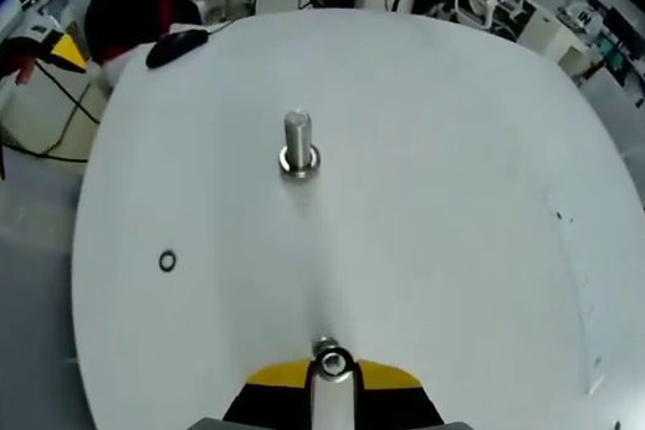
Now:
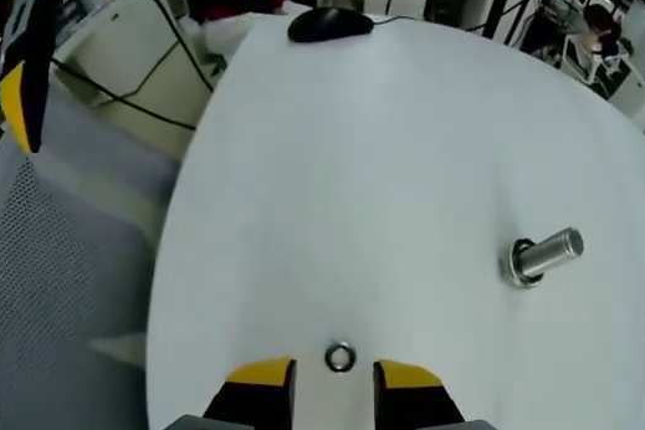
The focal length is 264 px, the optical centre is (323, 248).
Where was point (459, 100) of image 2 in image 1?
[266, 68]
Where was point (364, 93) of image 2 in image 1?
[192, 90]
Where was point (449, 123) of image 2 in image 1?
[251, 88]
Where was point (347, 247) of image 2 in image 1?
[173, 190]
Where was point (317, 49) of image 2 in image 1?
[170, 68]
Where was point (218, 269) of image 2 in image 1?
[107, 229]
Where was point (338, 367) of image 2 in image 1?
[173, 266]
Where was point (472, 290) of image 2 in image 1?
[262, 191]
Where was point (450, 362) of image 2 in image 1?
[251, 245]
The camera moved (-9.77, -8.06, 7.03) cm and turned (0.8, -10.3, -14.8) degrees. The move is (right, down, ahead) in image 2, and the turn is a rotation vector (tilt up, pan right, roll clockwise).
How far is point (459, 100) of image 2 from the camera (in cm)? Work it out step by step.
In image 1: (266, 68)
Lens distortion: too large to triangulate
Depth by eye ≈ 20.7 cm
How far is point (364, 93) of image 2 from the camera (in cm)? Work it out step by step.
In image 1: (192, 90)
Lens distortion: too large to triangulate
Depth by eye ≈ 21.0 cm
